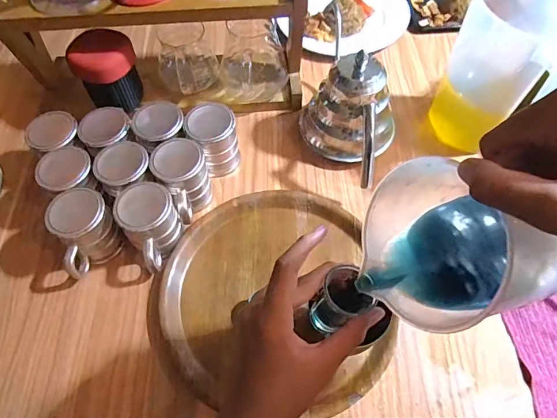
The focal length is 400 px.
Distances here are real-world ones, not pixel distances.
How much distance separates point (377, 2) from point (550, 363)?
0.67 metres

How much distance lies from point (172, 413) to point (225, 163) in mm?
350

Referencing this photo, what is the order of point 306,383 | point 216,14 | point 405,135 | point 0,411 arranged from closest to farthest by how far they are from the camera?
point 306,383
point 0,411
point 216,14
point 405,135

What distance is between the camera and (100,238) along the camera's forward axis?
492 mm

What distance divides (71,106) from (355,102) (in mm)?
457

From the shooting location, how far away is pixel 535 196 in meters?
0.20

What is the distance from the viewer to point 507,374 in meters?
0.47

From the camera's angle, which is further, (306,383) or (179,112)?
(179,112)

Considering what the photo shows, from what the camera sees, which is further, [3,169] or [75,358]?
[3,169]

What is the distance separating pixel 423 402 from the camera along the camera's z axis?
1.491ft

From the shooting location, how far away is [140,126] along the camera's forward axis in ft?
1.77

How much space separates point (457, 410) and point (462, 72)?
1.439 ft

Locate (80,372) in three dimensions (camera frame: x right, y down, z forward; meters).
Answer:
(-0.240, 0.198, 0.465)

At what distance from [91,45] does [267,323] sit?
20.08 inches

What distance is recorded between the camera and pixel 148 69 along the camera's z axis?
0.64 metres

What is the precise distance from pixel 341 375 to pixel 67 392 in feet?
1.05

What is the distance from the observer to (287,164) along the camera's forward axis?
0.62 meters

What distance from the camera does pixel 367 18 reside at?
0.78m

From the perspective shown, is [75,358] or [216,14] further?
[216,14]

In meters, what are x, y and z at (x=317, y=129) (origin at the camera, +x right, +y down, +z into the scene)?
(0.057, -0.119, 0.597)

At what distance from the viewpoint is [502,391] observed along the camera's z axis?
1.513 feet

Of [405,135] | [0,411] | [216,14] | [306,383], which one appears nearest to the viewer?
[306,383]

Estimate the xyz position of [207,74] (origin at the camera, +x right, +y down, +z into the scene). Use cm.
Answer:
(-12.0, -22.6, 66.0)
